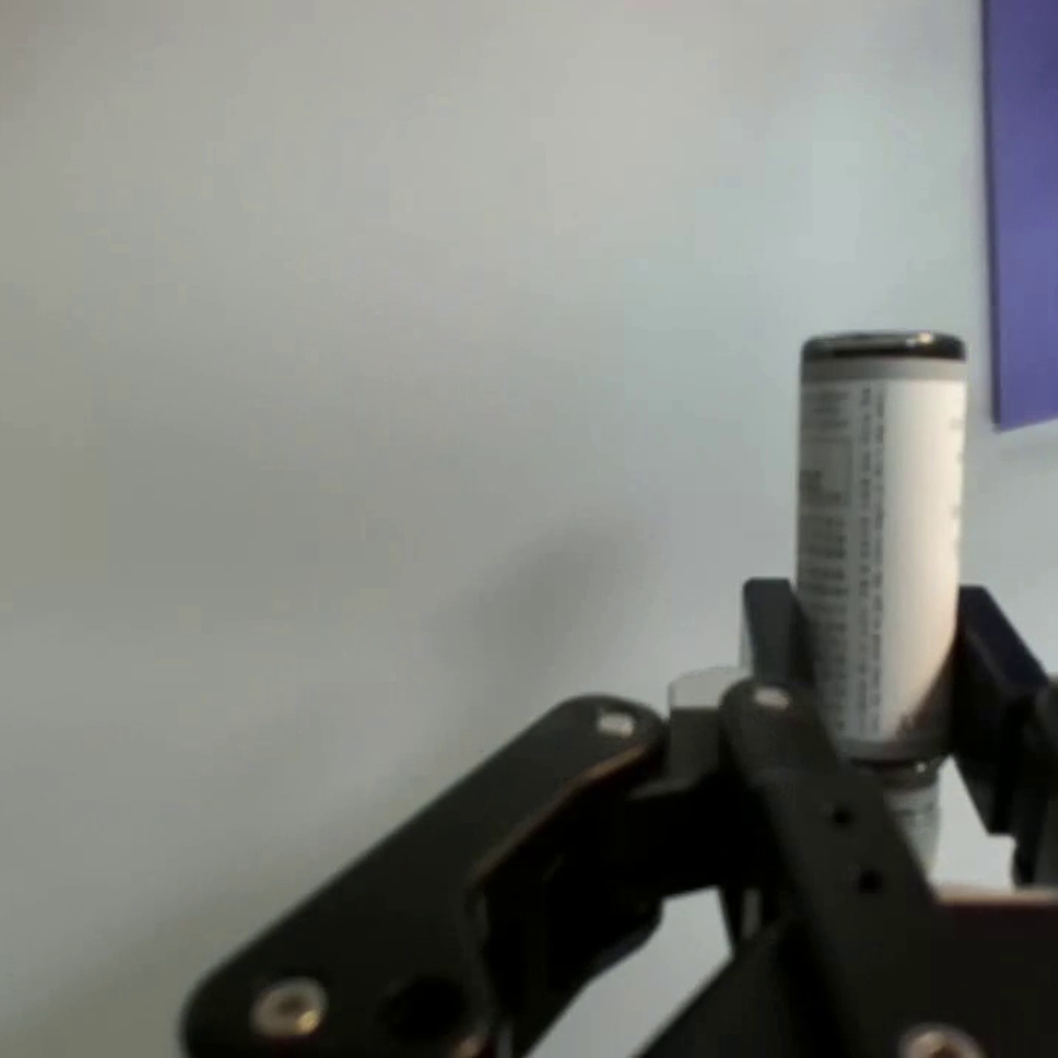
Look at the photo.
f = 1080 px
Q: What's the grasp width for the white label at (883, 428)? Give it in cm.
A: 2.2 cm.
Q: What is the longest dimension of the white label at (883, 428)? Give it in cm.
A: 5.4 cm.
